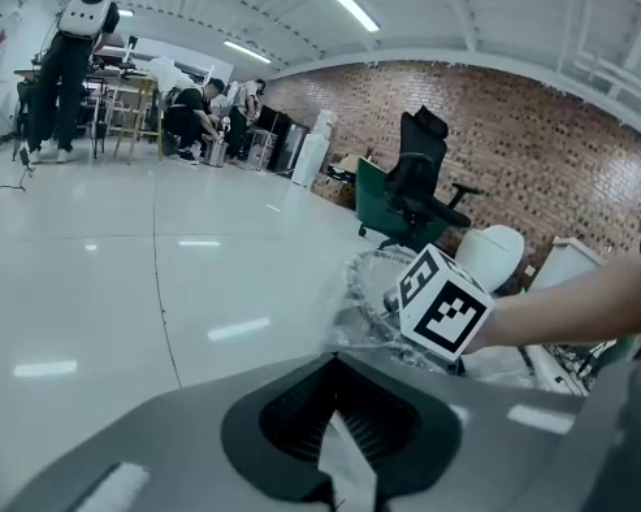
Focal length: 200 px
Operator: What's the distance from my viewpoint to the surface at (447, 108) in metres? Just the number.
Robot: 1.76
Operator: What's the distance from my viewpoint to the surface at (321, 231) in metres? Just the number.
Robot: 1.21
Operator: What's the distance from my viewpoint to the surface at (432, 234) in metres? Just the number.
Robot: 1.65
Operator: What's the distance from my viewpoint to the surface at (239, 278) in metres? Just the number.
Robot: 0.54
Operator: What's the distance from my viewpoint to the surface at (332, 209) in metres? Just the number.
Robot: 2.04
